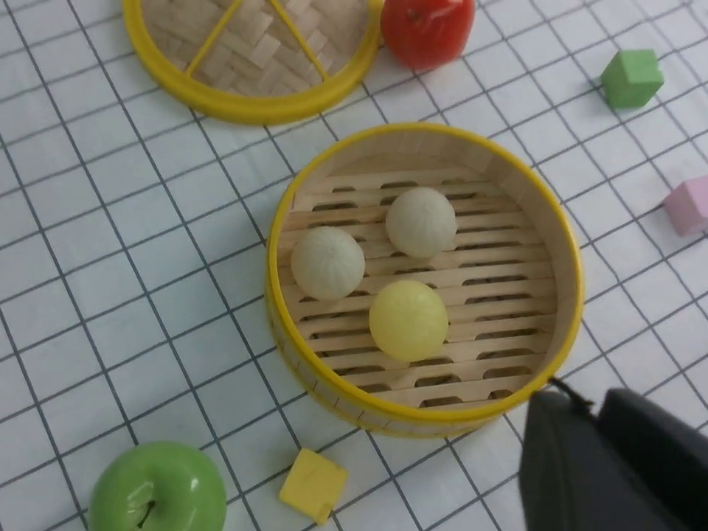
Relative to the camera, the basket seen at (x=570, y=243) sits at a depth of 47.9 cm.
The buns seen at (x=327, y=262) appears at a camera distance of 44.6 cm.
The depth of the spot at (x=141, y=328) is 47.7 cm.
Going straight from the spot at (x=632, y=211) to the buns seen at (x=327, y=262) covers 28.1 cm.
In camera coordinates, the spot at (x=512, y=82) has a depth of 60.1 cm.
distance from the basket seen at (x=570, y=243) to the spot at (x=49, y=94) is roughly 42.4 cm
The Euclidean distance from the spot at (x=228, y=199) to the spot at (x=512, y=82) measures 27.5 cm.
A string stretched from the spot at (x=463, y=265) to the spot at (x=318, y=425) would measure 15.9 cm.
